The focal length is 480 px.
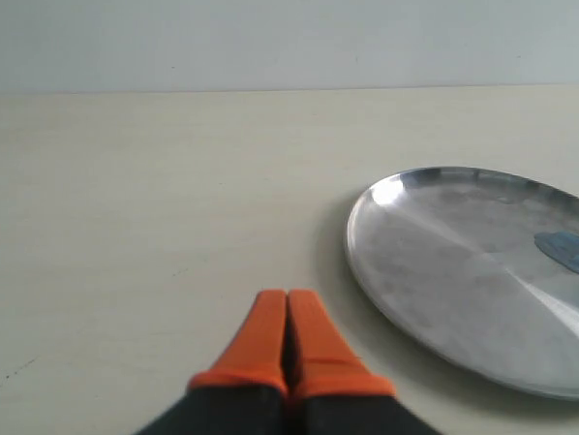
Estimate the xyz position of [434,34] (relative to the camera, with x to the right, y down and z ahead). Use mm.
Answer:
(194, -246, 637)

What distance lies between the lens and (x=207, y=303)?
334 mm

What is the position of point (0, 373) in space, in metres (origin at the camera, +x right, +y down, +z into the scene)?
(-0.170, 0.091, 0.285)

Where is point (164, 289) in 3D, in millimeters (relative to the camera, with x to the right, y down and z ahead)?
(-90, 51, 343)

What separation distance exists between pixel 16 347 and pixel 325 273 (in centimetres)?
21.0

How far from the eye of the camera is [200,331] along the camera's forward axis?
1.033ft

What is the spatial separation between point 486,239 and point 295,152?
0.695 ft

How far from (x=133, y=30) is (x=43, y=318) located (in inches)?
15.06

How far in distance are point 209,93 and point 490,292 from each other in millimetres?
425

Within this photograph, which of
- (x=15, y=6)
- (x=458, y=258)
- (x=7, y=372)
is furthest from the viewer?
(x=15, y=6)

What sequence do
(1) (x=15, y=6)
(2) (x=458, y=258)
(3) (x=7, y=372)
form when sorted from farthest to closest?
(1) (x=15, y=6) → (2) (x=458, y=258) → (3) (x=7, y=372)

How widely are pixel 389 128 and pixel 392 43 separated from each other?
0.144m

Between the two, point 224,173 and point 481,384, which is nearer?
point 481,384

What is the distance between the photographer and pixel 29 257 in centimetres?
36.2

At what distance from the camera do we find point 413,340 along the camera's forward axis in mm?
317

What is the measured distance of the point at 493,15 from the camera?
2.077ft

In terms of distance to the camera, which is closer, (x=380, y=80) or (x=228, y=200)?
(x=228, y=200)

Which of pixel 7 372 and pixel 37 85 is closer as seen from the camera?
pixel 7 372

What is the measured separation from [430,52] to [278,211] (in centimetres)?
37.6

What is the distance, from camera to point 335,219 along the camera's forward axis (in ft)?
1.377

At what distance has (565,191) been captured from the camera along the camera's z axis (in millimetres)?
476

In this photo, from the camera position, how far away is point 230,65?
24.17 inches

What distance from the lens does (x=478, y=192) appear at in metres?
0.450
